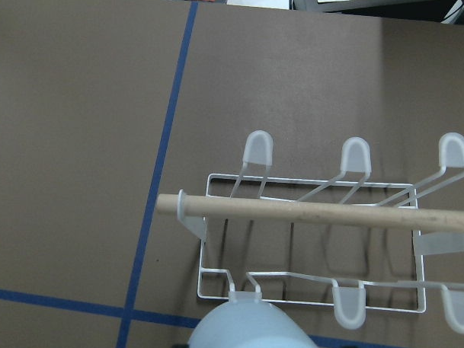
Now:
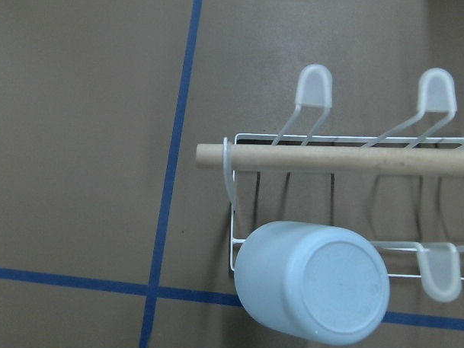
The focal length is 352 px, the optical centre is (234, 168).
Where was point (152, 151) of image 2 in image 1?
[134, 186]
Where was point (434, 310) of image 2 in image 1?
[378, 338]
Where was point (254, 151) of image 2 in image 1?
[203, 202]
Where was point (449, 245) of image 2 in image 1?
[359, 282]
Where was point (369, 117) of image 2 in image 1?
[327, 163]
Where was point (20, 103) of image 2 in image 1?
[21, 140]
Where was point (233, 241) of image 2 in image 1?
[201, 269]
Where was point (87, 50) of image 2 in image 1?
[83, 95]
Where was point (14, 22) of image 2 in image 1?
[20, 67]
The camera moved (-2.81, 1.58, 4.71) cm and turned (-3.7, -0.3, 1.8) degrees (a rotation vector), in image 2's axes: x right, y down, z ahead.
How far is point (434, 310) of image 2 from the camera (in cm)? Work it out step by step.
Same point in image 1: (378, 338)
Lens distortion: small
Without the rotation = (378, 338) rotated by (3.7, 0.3, -1.8) degrees = (381, 307)
Shift in x = 381 − 434 = -53 px
Pixels from centre = 381 − 234 = 147 px
Depth = (focal length × move right − pixels from centre × move ahead) ÷ shift = (352 × (-2.81) − 147 × 4.71) ÷ (-53) = (-989.12 − 692.37) ÷ (-53) = -1681.49 ÷ (-53) = 31.7 cm
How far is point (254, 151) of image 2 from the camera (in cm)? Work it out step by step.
Same point in image 1: (203, 202)
Lens distortion: small
Without the rotation = (203, 202) rotated by (3.7, 0.3, -1.8) degrees = (206, 180)
Shift in x = 206 − 254 = -48 px
Pixels from centre = 206 − 234 = -28 px
Depth = (focal length × move right − pixels from centre × move ahead) ÷ shift = (352 × (-2.81) − (-28) × 4.71) ÷ (-48) = (-989.12 − (-131.88)) ÷ (-48) = -857.24 ÷ (-48) = 17.9 cm
